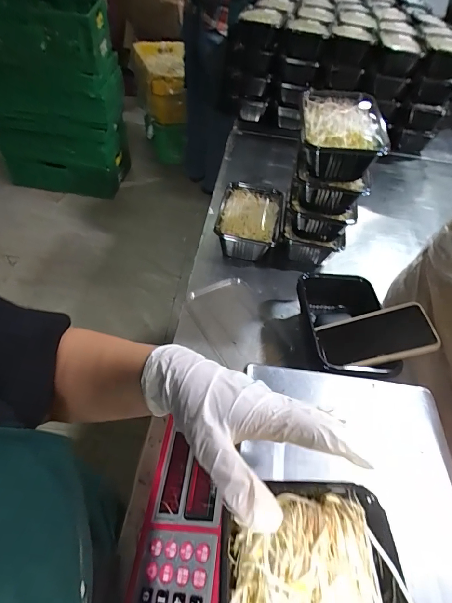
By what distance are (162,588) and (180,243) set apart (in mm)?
1816

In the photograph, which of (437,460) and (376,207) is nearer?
(437,460)

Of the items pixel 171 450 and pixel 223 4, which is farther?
pixel 223 4

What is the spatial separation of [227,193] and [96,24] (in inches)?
66.33

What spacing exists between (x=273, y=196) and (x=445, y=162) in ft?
1.982

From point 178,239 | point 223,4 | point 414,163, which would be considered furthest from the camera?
point 178,239

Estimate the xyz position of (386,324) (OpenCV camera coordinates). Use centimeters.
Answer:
(23.0, 3.3, 49.2)

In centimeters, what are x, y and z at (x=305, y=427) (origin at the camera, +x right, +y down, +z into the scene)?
(5.0, 7.9, 21.5)

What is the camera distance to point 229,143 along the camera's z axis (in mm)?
1010

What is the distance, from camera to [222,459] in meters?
0.210

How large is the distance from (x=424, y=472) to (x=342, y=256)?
1.591 ft

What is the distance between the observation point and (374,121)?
52.7cm

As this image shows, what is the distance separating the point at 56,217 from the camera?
6.597ft

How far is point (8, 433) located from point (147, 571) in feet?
0.744

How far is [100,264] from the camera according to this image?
5.942ft

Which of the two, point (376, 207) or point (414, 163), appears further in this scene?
point (414, 163)

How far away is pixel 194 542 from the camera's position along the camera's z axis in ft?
1.064

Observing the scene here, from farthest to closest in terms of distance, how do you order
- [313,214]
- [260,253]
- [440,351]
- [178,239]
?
[178,239] → [260,253] → [313,214] → [440,351]

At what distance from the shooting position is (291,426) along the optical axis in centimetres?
21.7

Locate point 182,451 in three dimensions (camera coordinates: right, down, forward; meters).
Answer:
(-0.048, 0.169, 0.386)

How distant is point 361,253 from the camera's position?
739 millimetres

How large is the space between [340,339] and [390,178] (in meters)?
0.618

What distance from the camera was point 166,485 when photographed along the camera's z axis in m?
0.372
